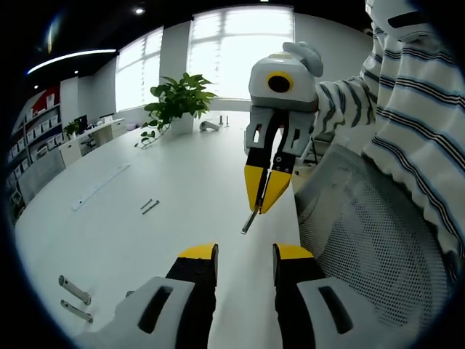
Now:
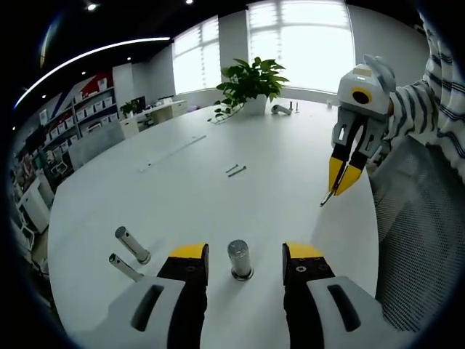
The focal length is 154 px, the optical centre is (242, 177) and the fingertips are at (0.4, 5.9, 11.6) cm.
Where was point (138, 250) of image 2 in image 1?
[80, 294]
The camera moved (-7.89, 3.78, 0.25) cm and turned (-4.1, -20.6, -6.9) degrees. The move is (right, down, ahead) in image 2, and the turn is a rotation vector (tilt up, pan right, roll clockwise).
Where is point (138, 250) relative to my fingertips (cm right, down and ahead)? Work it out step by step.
Match in image 1: (80, 294)
Lens distortion: too large to triangulate
Depth ≈ 15.6 cm
Right of the camera ≈ -14.2 cm
Down from the camera ≈ 9.9 cm
From the fingertips = (right, down, depth) − fingertips = (-14.2, 9.9, 15.6) − (0.4, 5.9, 11.6) = (-14.6, 4.0, 4.0) cm
Would closing now pinch that exact spot? no
